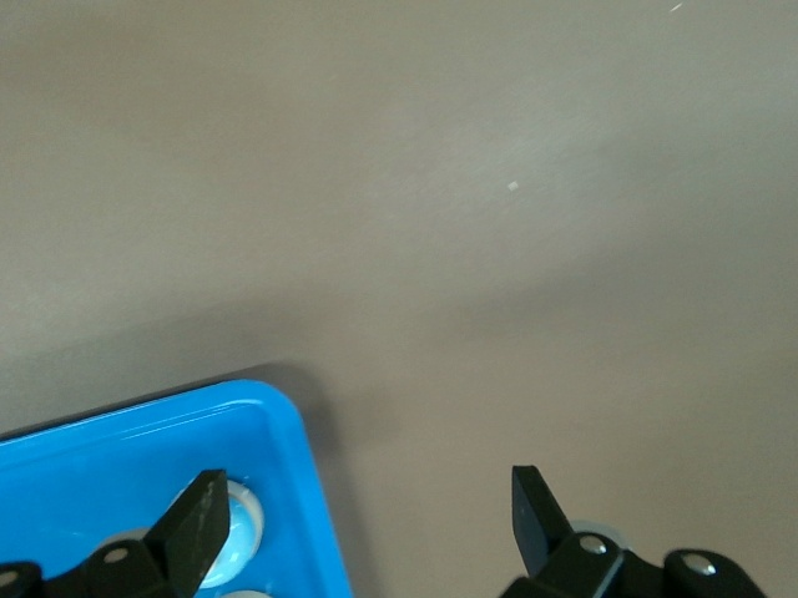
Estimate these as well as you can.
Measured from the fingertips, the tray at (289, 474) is 0.157 m away.
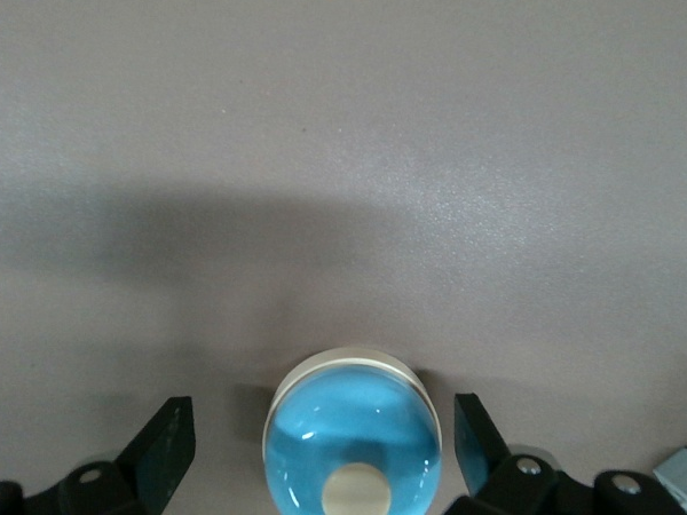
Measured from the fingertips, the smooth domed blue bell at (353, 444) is 0.035 m away.
